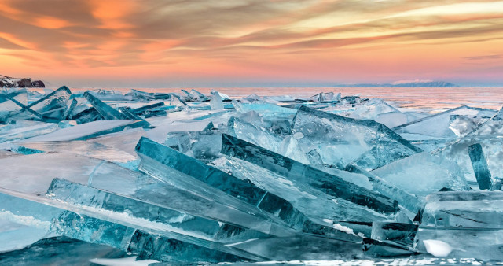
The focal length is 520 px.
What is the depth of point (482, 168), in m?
3.607
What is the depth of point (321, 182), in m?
2.681
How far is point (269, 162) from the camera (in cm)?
276.1
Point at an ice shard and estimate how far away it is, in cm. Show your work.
Location: (149, 213)
Endpoints: (50, 186), (267, 235)
Span in pixels = sqrt((267 - 50)**2 + (235 - 186)**2) = 222 px
True span ~ 110.0 cm
Distance = focal length * true span / span in pixels = 520 * 110.0 / 222 = 257.7 cm
